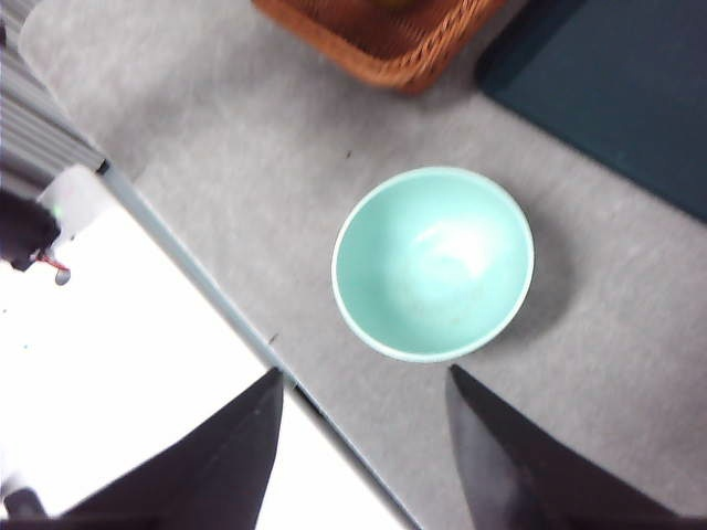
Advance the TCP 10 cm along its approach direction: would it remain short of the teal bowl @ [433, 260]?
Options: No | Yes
Yes
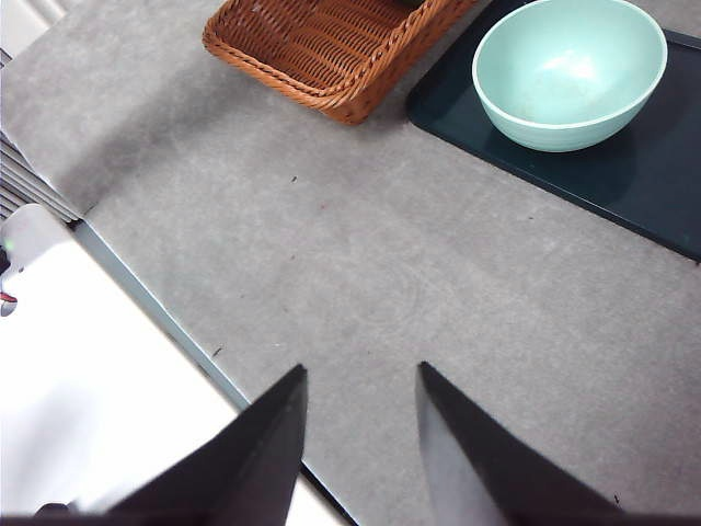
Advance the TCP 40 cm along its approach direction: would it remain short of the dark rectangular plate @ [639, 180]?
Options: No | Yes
No
